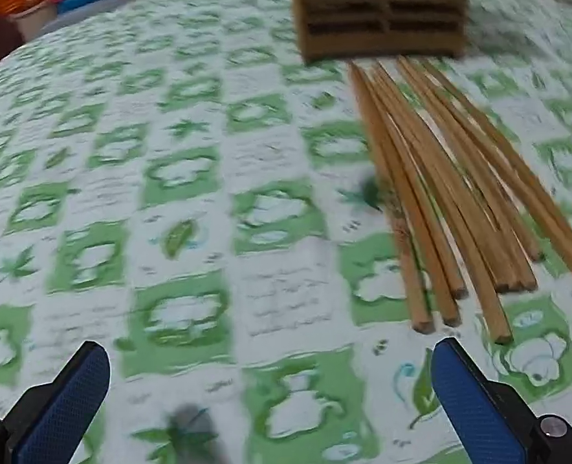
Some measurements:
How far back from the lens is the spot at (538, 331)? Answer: Approximately 5.3 inches.
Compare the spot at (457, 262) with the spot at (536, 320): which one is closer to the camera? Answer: The spot at (536, 320).
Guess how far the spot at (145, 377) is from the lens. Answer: Approximately 5.4 inches.
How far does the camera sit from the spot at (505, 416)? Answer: Approximately 2.8 inches.
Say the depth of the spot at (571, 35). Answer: Approximately 13.7 inches.
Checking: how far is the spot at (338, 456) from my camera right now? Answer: Approximately 4.5 inches.
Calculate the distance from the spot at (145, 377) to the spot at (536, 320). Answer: Approximately 6.2 inches.
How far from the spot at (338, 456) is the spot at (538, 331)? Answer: Approximately 3.7 inches.
